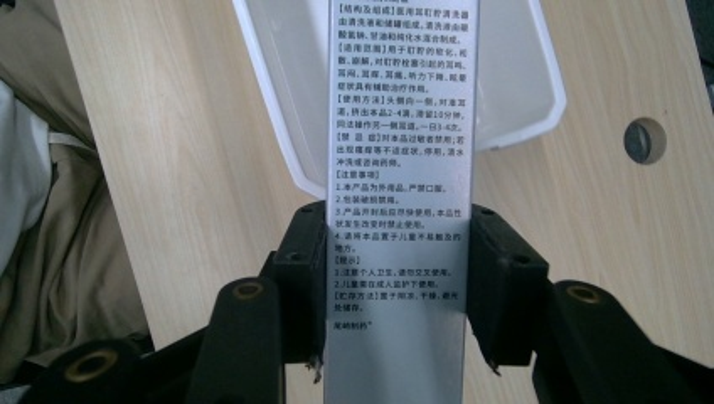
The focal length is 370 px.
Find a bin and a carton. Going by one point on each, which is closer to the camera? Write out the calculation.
Bin: pixel (270, 76), depth ≈ 20.8 cm
Carton: pixel (396, 160), depth ≈ 9.0 cm
Compare the depths: 9.0 < 20.8
Closer: carton
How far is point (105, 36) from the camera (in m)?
0.320
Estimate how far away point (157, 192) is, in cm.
32.4
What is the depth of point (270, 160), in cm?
33.6
